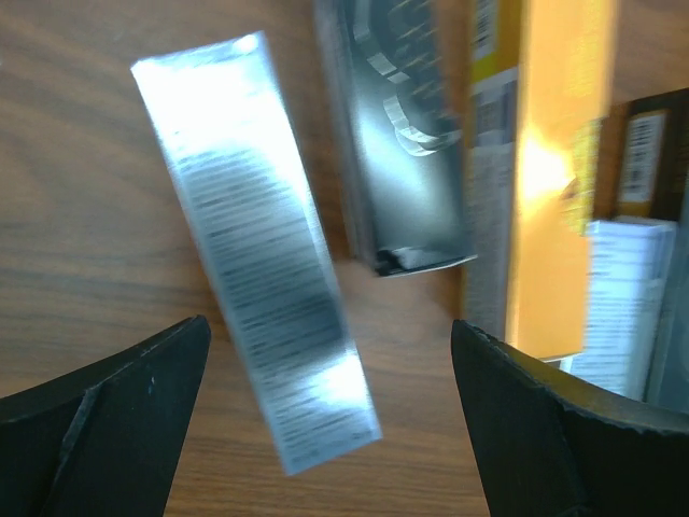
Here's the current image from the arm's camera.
Camera distance of the black carton @ x=404, y=140?
A: 3.0 in
B: 5.9 in
Answer: B
Measure the straight-line distance from the black carton @ x=404, y=140 to the orange carton @ x=549, y=172.
A: 2.5 in
B: 0.7 in
C: 1.4 in
Answer: A
Which of the surface at x=418, y=338 and the silver carton @ x=258, y=236 is at the greater distance from the camera?
A: the surface at x=418, y=338
B: the silver carton @ x=258, y=236
Answer: A
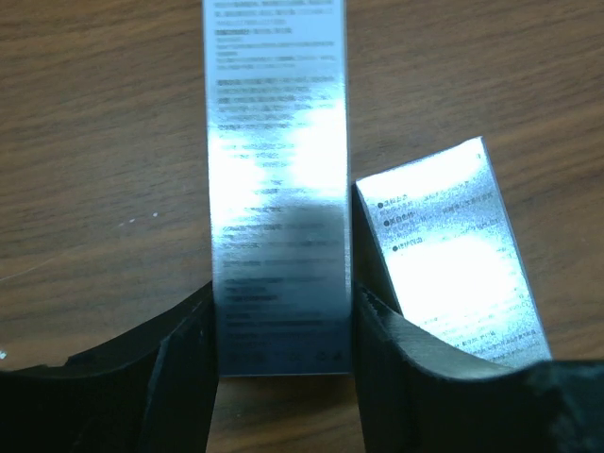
Camera distance of the silver toothpaste @ x=278, y=179?
A: 4.6 in
B: 0.9 in
C: 2.1 in
D: 0.4 in
Answer: A
Measure the straight-line distance from the silver toothpaste @ x=278, y=179 to the surface at x=3, y=243.
A: 4.8 in
B: 8.9 in
Answer: A
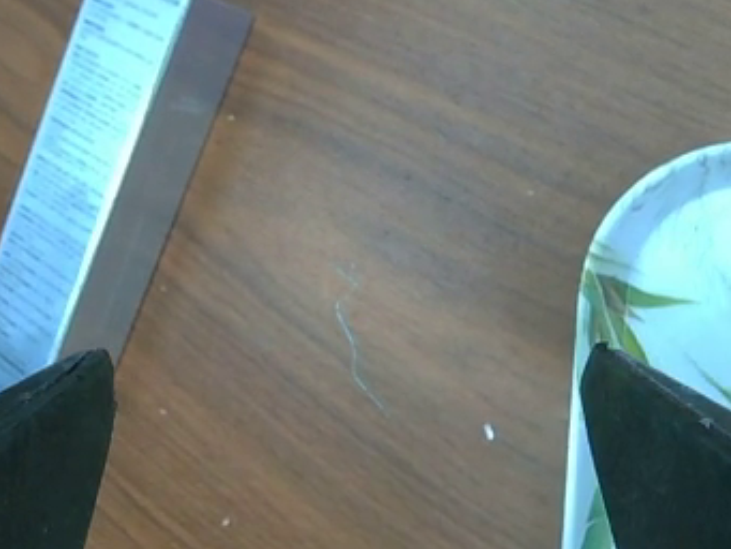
Camera distance of the tray @ x=616, y=271?
A: 5.3 in
B: 9.6 in
Answer: B
Measure the straight-line distance from the tray @ x=616, y=271 to the surface at x=644, y=219. Report lengths in inches.
Answer: 0.7 in
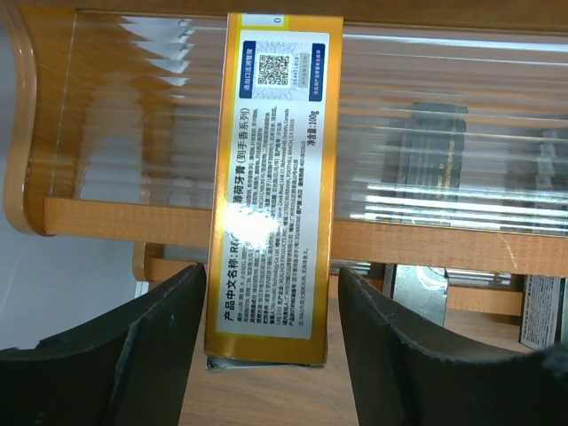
Camera distance of the surface at x=429, y=309?
A: 17.9 in
B: 9.9 in
Answer: B
Measure the straight-line distance from the surface at x=95, y=308 to the gold-edged toothpaste carton @ x=275, y=195.
A: 9.3 in
B: 18.3 in
C: 36.0 in
Answer: A
